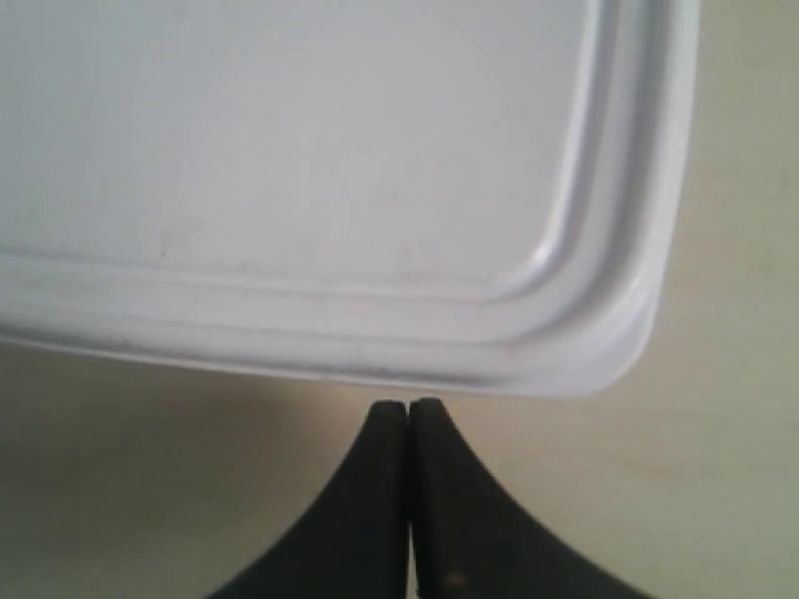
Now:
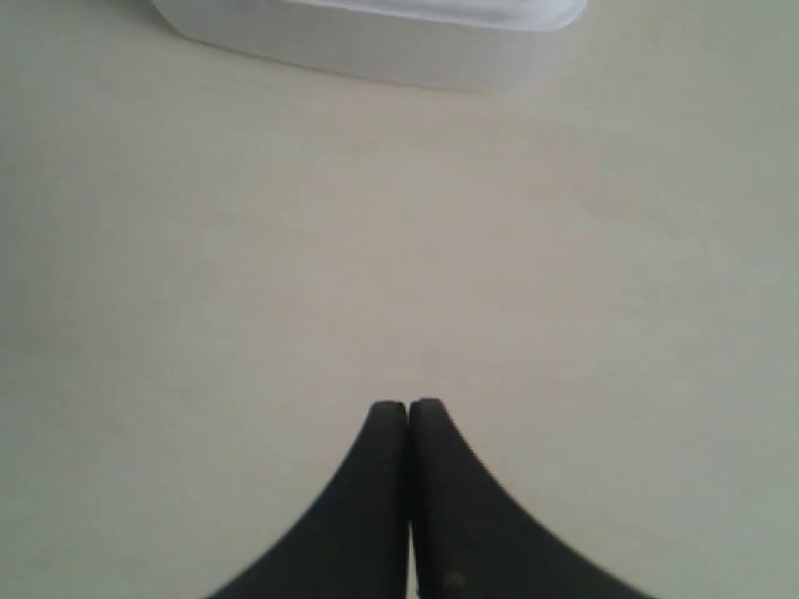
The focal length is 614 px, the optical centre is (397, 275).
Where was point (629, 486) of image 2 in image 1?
out of view
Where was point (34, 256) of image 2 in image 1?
out of view
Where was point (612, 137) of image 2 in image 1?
[736, 154]
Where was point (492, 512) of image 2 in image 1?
on the gripper
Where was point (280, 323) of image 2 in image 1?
hidden
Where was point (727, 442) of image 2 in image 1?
out of view
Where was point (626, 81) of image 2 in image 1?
[732, 63]
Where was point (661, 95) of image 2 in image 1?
[796, 71]
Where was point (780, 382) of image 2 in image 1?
out of view
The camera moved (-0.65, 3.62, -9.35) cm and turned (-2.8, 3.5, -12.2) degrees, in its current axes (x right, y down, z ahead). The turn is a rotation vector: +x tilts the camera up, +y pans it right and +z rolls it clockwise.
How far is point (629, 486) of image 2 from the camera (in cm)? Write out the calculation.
In image 1: out of view, so can't triangulate
Estimated depth ≈ 22.5 cm
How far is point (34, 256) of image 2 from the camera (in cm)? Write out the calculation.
In image 1: out of view, so can't triangulate
Estimated depth ≈ 28.0 cm
